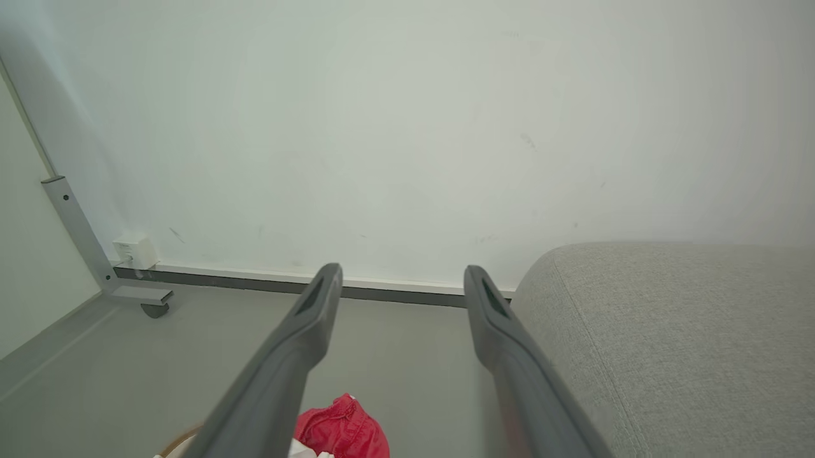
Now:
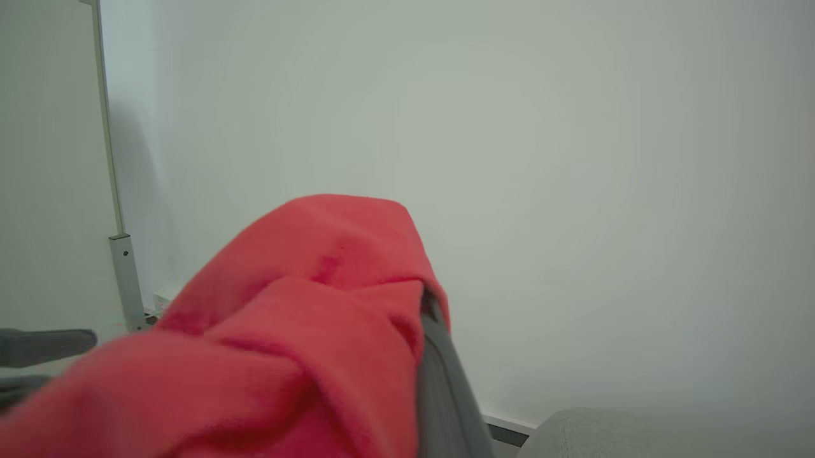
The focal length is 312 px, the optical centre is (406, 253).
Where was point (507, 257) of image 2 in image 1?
[458, 118]
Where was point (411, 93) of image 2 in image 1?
out of view
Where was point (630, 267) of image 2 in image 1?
[576, 110]
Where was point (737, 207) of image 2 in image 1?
[675, 32]
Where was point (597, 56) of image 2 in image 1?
out of view
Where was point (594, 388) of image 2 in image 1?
[548, 238]
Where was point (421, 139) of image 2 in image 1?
out of view
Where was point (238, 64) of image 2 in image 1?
out of view
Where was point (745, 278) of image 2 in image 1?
[680, 108]
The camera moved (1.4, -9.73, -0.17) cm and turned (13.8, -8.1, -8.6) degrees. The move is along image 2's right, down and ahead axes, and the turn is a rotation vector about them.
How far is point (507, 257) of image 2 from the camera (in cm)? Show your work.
Same point in image 1: (458, 118)
Lens distortion: small
Corrected for the turn = (458, 118) rotated by (-13.8, 8.1, 8.6) degrees = (513, 209)
Disparity in y = 209 - 257 = -48 px
Pixels from centre = 209 - 253 = -44 px
Depth = (focal length × move down - pixels from centre × move ahead) / disparity = (312 × (-9.73) - (-44) × (-0.17)) / (-48) = (-3035.76 - 7.48) / (-48) = -3043.24 / (-48) = 63.4 cm
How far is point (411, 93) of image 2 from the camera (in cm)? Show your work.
Same point in image 1: out of view, so can't triangulate
Depth ≈ 60.9 cm
